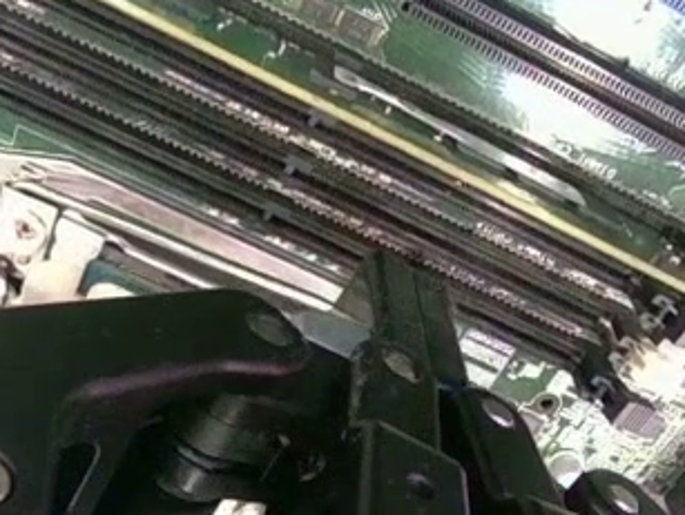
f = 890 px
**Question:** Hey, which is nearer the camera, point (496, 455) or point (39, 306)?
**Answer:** Point (39, 306).

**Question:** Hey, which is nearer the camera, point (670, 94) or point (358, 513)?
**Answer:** Point (358, 513).

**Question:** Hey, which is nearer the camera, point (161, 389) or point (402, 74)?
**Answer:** Point (161, 389).

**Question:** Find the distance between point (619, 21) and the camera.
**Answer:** 161 millimetres.

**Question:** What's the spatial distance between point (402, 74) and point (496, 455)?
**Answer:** 79 millimetres.

